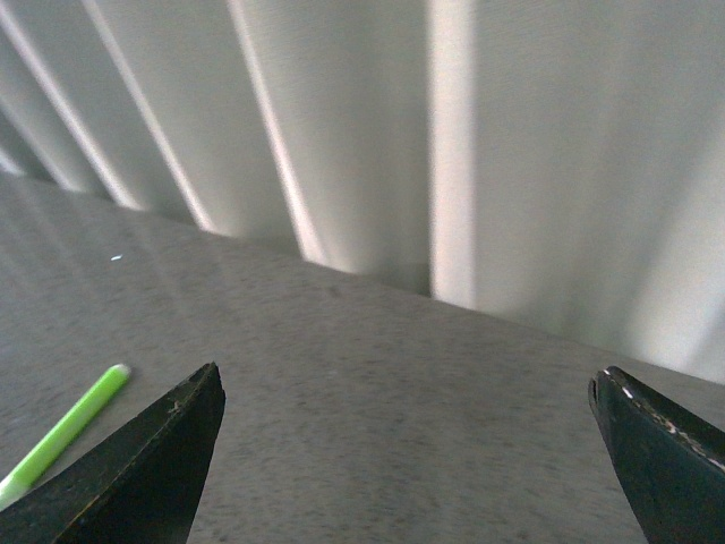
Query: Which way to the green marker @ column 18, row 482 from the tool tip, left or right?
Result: left
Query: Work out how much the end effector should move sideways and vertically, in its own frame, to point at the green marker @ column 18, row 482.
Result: 0.248 meters left / 0.210 meters down
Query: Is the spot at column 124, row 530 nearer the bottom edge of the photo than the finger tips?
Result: yes
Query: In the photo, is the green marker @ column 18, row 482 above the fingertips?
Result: no
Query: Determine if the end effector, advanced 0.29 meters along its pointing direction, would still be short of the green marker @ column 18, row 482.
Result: no
